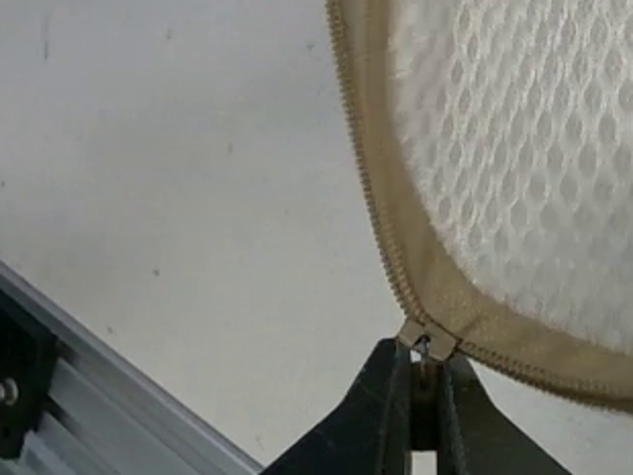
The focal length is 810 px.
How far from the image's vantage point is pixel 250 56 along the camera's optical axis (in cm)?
34.0

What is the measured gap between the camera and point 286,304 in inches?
12.70

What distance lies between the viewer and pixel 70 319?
0.42 m

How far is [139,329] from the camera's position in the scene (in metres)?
0.38

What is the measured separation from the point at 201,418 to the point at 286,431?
0.05 m

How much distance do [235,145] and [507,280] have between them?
23.1 cm

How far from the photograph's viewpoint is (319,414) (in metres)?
0.31

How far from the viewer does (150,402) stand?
374 millimetres

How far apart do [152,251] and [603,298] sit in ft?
0.93

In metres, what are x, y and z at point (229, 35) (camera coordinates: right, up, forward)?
(-0.036, 0.086, 0.349)

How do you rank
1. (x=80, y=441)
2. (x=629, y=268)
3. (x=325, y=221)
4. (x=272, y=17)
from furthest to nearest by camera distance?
1. (x=80, y=441)
2. (x=272, y=17)
3. (x=325, y=221)
4. (x=629, y=268)

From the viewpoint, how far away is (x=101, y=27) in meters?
0.41

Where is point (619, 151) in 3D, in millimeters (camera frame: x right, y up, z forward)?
(46, 13, 117)

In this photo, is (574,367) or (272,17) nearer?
(574,367)

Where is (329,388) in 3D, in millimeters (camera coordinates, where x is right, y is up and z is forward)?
(6, -57, 306)

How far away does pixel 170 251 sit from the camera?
1.213 ft

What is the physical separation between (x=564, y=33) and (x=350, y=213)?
186mm

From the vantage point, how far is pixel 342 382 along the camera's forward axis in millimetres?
301

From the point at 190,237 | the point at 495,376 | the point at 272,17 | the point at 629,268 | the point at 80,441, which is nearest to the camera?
the point at 629,268

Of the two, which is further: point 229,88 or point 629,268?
point 229,88

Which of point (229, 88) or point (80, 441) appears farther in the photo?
point (80, 441)

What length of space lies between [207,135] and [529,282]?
249 millimetres

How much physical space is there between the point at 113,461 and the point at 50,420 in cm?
5.1
